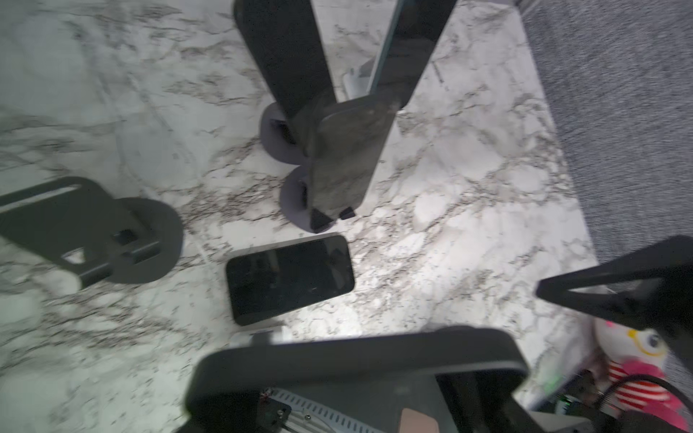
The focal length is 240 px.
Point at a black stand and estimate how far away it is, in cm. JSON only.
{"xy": [112, 239], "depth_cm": 19.3}
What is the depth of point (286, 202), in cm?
30.8
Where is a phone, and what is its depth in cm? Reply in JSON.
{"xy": [278, 280], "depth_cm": 28.5}
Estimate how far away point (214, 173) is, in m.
0.284
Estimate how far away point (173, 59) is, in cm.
28.6
